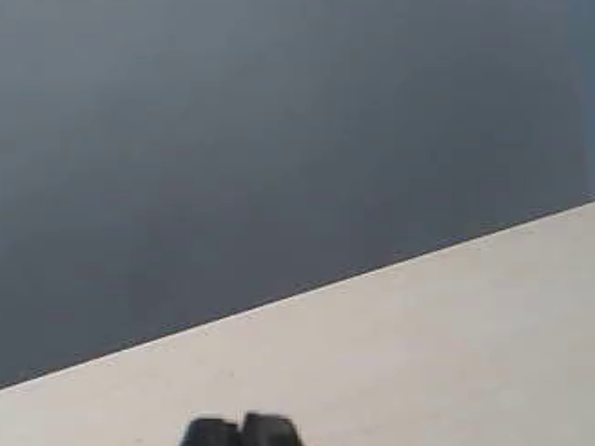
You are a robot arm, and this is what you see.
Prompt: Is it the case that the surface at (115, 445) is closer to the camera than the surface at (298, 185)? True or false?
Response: true

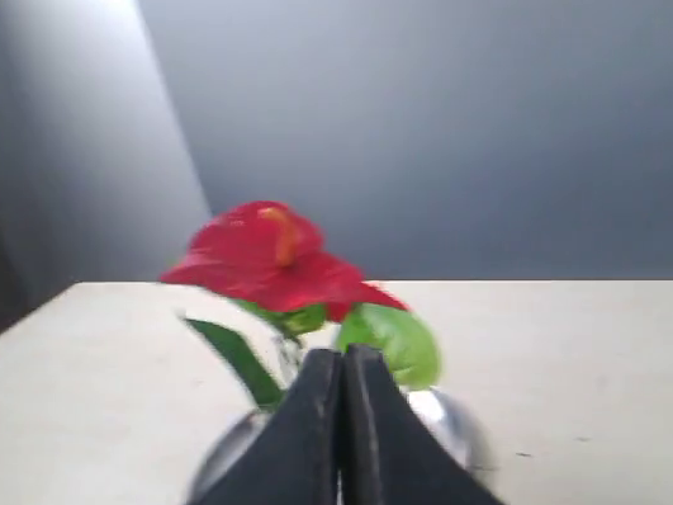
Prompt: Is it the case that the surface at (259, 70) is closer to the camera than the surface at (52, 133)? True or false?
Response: true

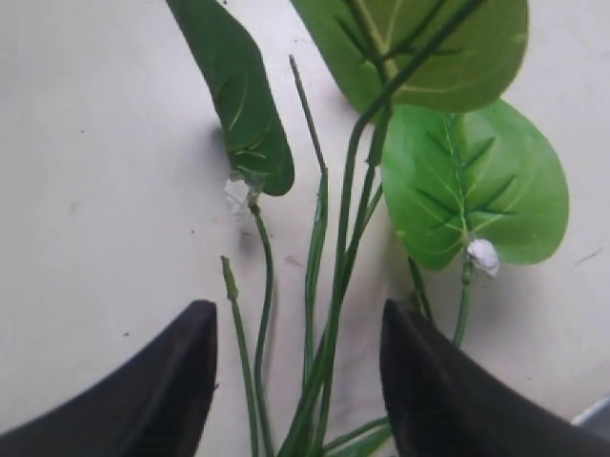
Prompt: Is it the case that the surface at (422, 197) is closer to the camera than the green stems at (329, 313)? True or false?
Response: true

